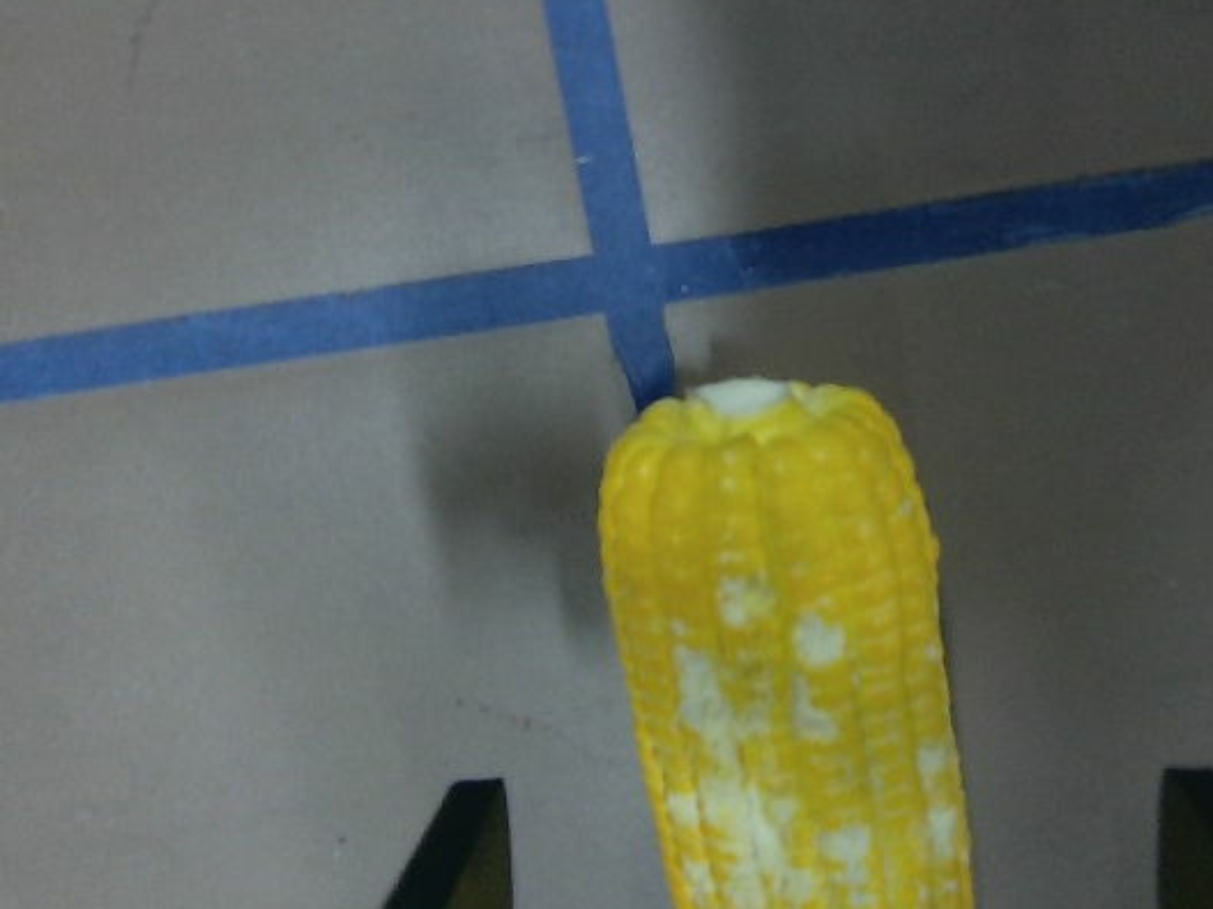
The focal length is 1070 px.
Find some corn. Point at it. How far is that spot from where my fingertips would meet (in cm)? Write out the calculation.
Where the fingertips would meet: at (825, 801), depth ≈ 16.0 cm
Corn: at (769, 546), depth ≈ 13.9 cm
Ahead = object depth − fingertip depth = 13.9 − 16.0 = -2.1 cm
Right of the fingertips ≈ -0.9 cm
Down from the fingertips ≈ -4.1 cm
Total distance = √(ahead² + right² + down²) = √((-2.1)² + (-0.9)² + (-4.1)²) = 4.7 cm
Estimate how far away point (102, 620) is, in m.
0.188
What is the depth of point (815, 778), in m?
0.146
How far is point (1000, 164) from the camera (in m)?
0.177
